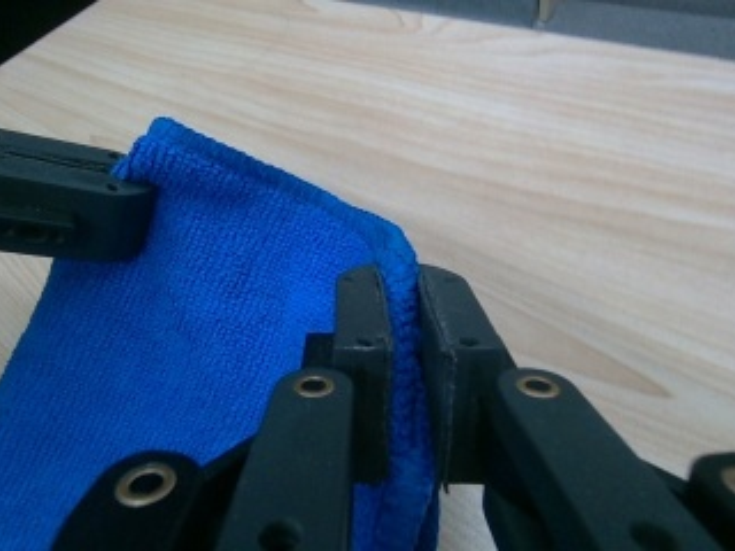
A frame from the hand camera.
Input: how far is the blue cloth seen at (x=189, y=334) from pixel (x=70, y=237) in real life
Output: 0.03m.
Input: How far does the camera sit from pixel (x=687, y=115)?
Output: 0.23m.
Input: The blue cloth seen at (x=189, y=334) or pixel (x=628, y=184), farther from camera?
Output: Pixel (x=628, y=184).
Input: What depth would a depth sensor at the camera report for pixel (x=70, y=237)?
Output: 0.10m.
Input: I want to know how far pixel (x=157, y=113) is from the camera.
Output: 0.31m.
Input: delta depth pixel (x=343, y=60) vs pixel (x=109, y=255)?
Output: 0.19m.
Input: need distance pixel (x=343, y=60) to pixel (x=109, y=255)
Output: 0.24m.
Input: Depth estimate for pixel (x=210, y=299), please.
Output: 0.12m.
